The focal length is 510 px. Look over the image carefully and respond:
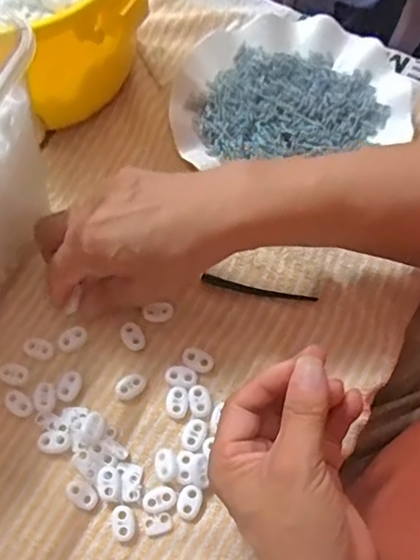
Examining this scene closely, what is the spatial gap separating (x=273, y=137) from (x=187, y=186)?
14.3 centimetres

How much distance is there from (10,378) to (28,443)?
0.050 m

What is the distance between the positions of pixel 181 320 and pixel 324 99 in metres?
0.220

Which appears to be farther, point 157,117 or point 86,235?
point 157,117

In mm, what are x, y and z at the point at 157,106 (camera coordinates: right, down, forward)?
(-47, -137, 472)

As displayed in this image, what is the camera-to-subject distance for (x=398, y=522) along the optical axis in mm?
275

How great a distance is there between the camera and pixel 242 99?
457 millimetres

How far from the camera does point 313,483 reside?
0.235 m

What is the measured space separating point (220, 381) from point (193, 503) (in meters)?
0.089

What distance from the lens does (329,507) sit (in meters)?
0.231

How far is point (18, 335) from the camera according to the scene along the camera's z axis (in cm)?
36.6

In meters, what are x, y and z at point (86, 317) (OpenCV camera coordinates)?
(-0.091, 0.030, 0.370)

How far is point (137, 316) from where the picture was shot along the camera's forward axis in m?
0.376

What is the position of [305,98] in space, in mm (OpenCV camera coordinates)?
(73, -136, 463)

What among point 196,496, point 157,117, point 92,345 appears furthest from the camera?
point 157,117

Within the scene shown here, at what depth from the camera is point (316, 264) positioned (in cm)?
40.2

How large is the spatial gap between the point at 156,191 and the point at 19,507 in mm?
220

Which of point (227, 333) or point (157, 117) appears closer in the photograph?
point (227, 333)

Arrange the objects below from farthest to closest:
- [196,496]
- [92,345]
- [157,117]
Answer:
1. [157,117]
2. [92,345]
3. [196,496]

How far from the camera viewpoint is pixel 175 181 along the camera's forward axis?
0.330m

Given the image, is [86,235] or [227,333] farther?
[227,333]

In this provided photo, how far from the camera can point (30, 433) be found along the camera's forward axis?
0.330 m
